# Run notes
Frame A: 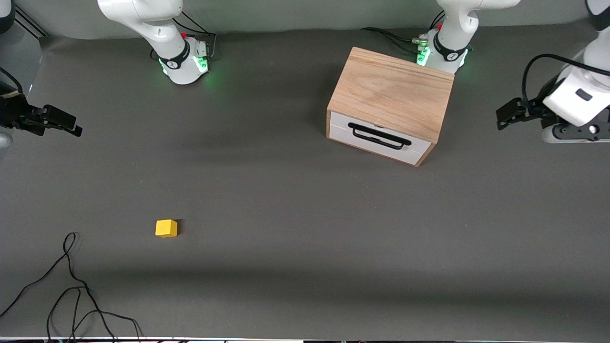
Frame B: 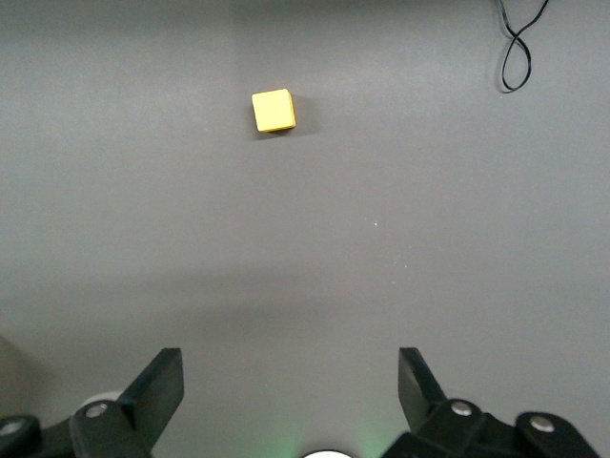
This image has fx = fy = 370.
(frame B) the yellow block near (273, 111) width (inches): 2
